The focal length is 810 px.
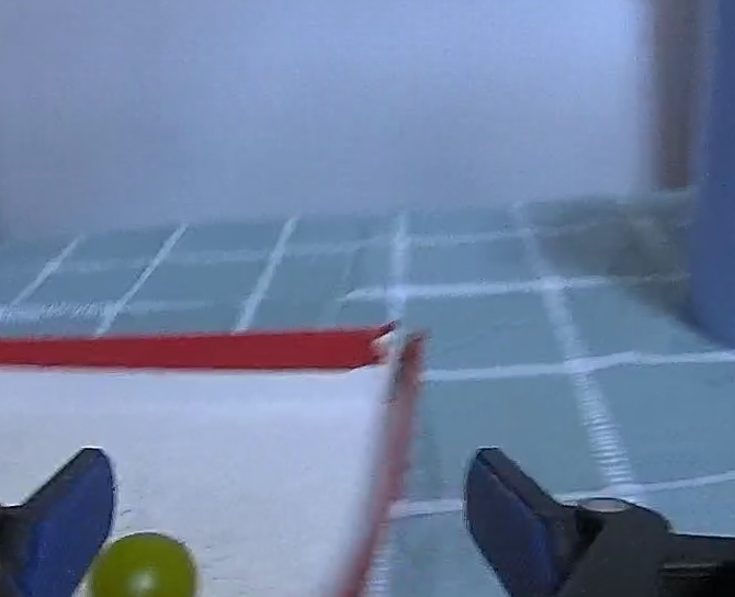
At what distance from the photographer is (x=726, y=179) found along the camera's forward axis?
36.9 cm

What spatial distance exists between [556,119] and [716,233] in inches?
25.90

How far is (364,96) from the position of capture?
1.072 meters

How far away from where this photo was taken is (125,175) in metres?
1.229

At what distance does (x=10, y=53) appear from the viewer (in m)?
1.213

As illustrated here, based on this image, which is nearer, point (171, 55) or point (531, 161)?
point (531, 161)

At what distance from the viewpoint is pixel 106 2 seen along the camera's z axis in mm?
1130

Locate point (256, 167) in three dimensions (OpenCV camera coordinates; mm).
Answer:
(-158, -187, 1157)

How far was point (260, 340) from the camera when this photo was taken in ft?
1.200

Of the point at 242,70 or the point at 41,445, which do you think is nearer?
the point at 41,445

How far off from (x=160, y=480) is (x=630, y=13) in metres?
0.843

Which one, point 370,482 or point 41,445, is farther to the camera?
point 41,445

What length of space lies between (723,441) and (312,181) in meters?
0.889

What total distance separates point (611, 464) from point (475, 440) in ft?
0.190

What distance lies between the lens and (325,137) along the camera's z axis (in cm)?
111.1

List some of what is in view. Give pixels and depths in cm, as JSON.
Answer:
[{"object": "green tomato", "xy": [143, 583], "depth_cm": 22.4}]

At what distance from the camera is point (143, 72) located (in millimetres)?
1155

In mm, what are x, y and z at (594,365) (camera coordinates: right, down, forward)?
(108, 32, 380)
